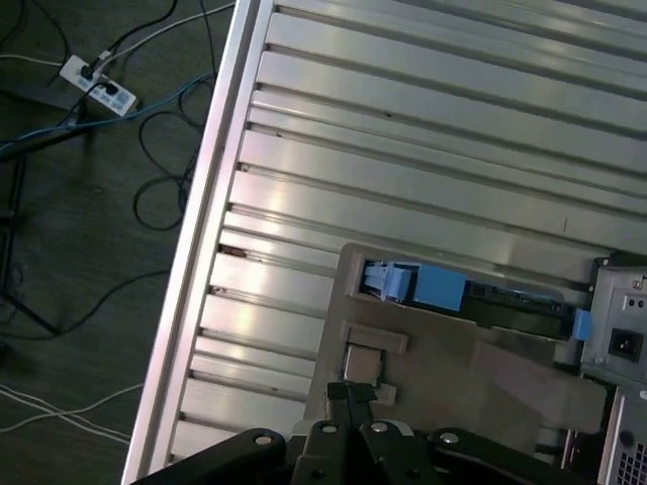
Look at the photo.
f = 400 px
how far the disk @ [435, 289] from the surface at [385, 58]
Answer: 10.6 inches
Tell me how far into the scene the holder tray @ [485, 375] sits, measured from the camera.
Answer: 14.5 inches
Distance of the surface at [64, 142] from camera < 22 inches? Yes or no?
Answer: no
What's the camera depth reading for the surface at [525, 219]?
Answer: 15.2 inches
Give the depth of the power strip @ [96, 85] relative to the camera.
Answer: 46.9 inches
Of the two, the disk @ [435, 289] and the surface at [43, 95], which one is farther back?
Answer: the surface at [43, 95]
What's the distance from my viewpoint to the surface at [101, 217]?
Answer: 47.2 inches
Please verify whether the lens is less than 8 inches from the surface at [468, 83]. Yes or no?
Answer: no
